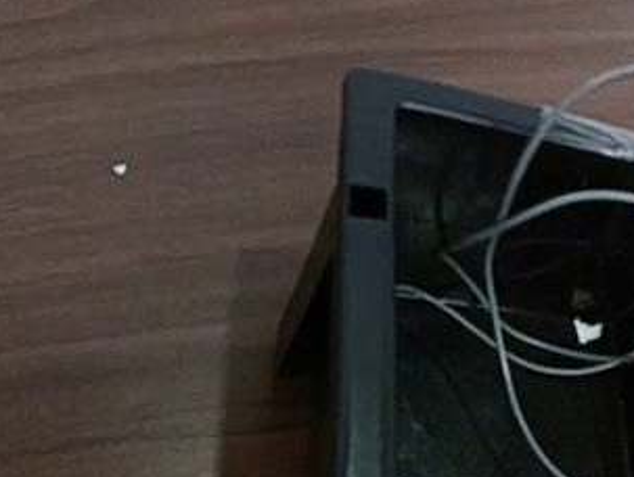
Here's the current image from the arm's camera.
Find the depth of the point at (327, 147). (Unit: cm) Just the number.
23.3

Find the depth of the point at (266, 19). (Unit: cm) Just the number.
25.8

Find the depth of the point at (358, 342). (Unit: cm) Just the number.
10.9

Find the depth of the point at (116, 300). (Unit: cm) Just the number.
19.0

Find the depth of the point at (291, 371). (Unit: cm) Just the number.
18.9

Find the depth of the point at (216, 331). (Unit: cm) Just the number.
19.1

